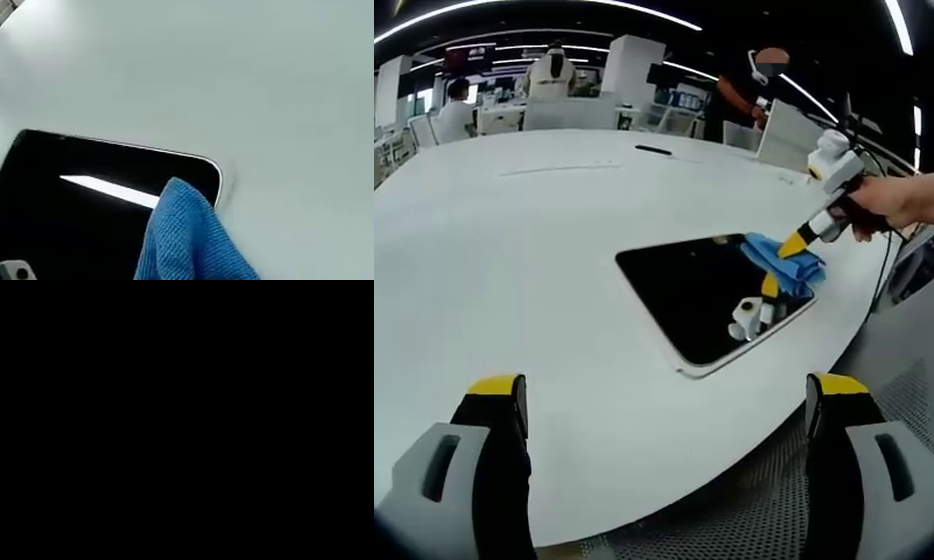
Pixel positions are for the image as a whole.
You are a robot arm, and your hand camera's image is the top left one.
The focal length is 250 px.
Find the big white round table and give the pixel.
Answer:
(344,85)

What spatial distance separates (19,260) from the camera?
0.151 m

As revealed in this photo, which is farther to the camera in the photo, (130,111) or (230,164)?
(130,111)

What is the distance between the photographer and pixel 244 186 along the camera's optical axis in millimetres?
140

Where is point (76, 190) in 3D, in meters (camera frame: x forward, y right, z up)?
(0.167, -0.080, -0.036)

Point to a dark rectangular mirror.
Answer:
(68, 228)

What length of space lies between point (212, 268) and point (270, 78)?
13.5 cm

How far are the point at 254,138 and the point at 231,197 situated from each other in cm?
4.0

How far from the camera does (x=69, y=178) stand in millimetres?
174

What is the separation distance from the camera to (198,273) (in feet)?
0.318

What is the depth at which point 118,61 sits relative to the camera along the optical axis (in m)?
0.232

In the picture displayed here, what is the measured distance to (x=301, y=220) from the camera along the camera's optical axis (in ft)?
0.399

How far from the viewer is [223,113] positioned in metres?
0.168

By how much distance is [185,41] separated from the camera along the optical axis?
0.218 m

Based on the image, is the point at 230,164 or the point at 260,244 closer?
the point at 260,244

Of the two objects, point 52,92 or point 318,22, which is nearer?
point 318,22

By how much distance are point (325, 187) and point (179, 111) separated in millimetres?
109

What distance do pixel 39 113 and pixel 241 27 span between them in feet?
0.716

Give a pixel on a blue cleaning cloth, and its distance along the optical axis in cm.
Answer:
[188,247], 9.8 cm

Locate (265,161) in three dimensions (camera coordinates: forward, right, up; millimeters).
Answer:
(143, 46, -12)
